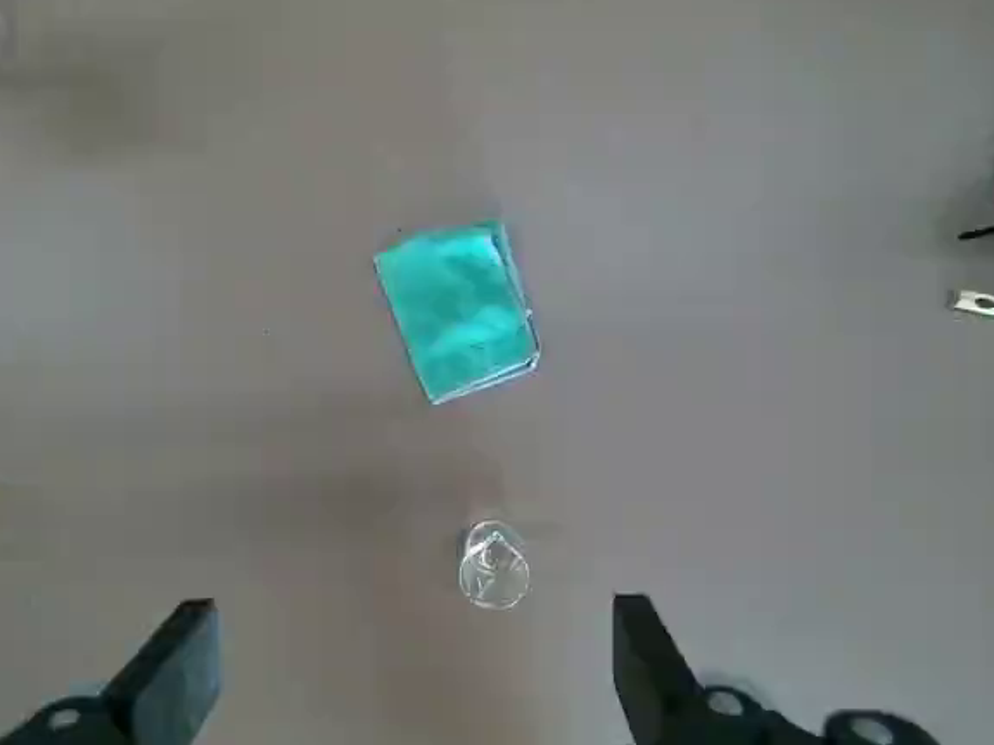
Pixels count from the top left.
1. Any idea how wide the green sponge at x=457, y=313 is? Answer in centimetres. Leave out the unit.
11.7
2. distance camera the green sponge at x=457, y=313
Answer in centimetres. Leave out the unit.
60.3
